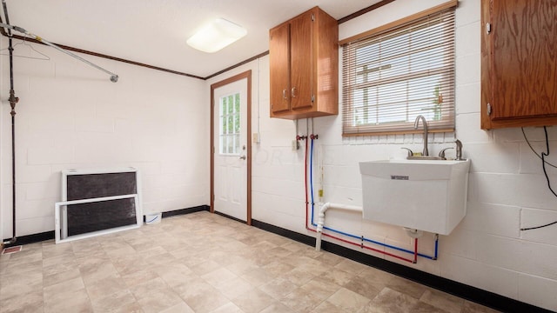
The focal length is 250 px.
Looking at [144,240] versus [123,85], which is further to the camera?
[123,85]

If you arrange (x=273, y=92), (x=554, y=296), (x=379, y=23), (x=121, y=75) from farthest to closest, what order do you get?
1. (x=121, y=75)
2. (x=273, y=92)
3. (x=379, y=23)
4. (x=554, y=296)

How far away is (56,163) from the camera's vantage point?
3.08 m

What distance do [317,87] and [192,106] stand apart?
274 cm

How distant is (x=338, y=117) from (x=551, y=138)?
1.48m

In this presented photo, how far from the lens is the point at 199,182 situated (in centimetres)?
443

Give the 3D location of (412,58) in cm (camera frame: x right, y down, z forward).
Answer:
(109, -80, 206)

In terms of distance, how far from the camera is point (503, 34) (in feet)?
4.77

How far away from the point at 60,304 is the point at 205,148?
3.01m

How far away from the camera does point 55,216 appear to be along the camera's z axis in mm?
2986

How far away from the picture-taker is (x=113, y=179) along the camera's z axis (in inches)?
134

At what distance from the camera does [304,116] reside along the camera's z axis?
2699mm

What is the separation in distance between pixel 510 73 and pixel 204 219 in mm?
3765

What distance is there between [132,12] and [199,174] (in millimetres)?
2650

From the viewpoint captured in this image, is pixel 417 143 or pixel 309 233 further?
pixel 309 233

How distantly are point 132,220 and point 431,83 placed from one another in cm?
383

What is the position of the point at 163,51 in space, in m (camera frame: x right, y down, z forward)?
(-1.50, -1.37, 3.29)

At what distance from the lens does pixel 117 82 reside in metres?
3.54

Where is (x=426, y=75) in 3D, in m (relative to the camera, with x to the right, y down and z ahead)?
(1.16, -0.63, 1.97)

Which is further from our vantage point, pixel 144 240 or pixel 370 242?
pixel 144 240

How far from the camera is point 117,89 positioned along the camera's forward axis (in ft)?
11.6

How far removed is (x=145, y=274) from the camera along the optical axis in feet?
7.13

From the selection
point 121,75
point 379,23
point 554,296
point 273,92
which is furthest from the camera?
point 121,75
